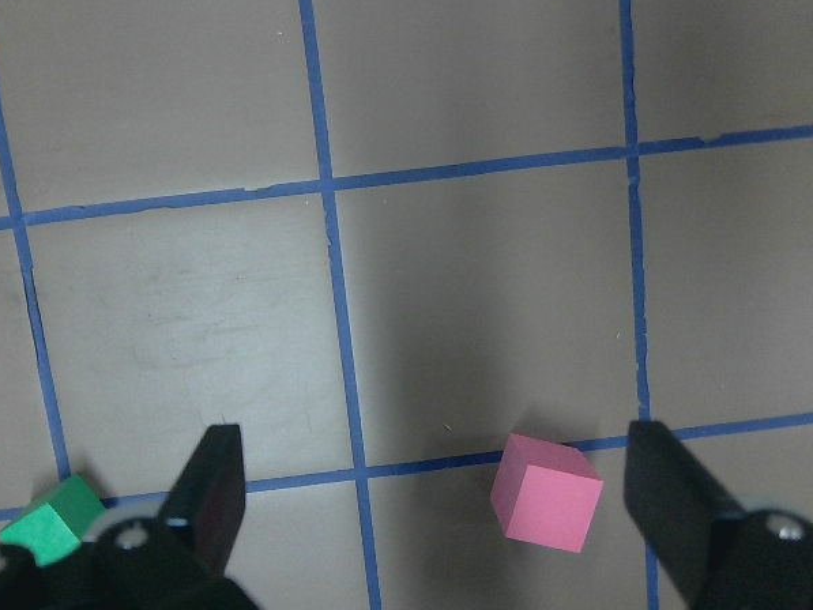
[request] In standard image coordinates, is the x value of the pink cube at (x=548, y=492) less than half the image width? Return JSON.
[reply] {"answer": "no"}
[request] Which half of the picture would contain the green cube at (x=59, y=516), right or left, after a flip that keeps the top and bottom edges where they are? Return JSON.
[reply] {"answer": "right"}
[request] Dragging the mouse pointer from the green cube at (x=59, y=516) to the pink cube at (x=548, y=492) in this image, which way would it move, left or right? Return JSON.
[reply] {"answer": "right"}
